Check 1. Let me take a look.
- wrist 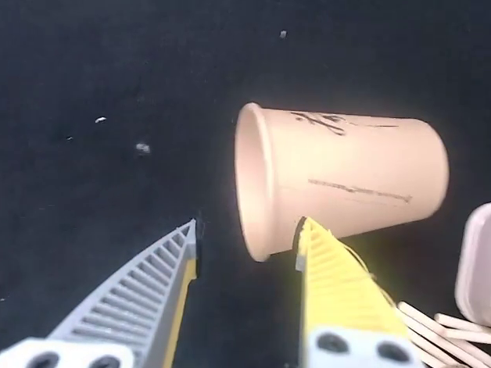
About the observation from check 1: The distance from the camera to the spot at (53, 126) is 19.8 centimeters.
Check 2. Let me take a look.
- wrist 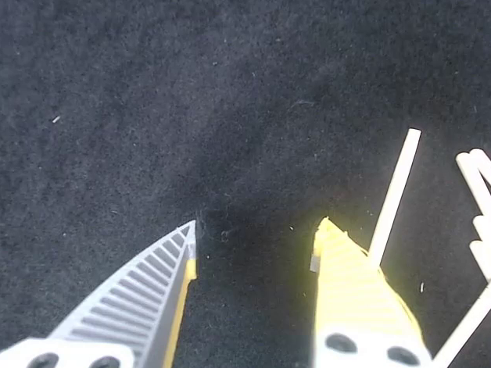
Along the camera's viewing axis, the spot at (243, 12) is 13.6 centimeters out.
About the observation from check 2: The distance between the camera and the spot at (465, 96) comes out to 14.9 centimeters.
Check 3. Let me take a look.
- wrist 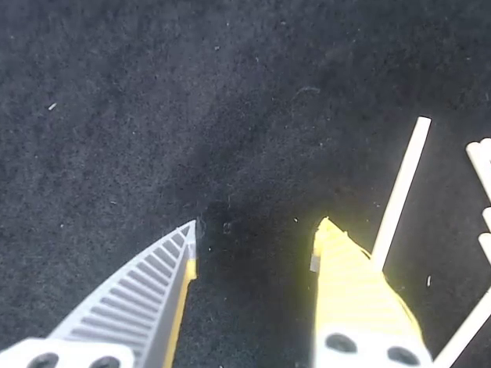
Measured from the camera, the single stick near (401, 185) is 14.6 centimeters away.
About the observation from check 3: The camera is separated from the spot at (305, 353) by 15.2 centimeters.
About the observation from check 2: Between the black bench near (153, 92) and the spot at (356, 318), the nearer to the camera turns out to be the spot at (356, 318).
